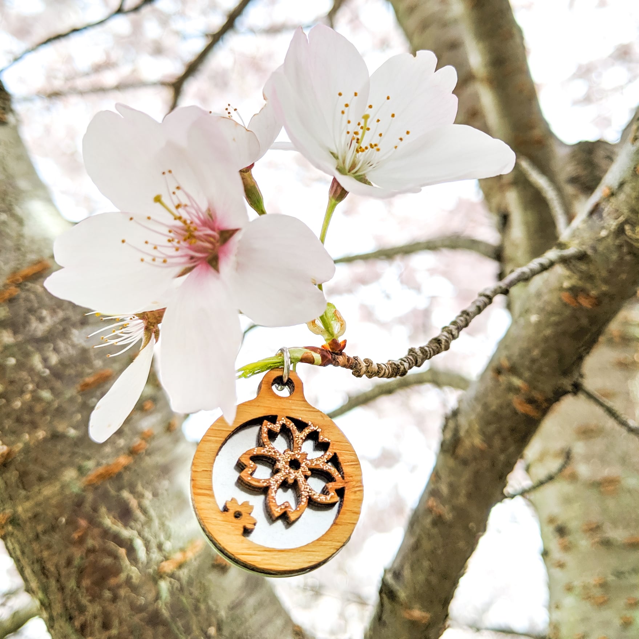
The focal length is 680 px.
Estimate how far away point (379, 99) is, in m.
0.092
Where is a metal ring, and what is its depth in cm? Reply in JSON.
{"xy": [285, 367], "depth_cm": 9.9}
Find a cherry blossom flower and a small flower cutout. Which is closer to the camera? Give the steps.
Cherry blossom flower: at (186, 248), depth ≈ 7.9 cm
Small flower cutout: at (291, 469), depth ≈ 10.0 cm
Comparison: 7.9 < 10.0
Closer to the camera: cherry blossom flower
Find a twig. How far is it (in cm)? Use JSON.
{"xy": [458, 320], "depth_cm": 10.9}
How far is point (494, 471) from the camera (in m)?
0.141
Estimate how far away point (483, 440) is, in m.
0.141
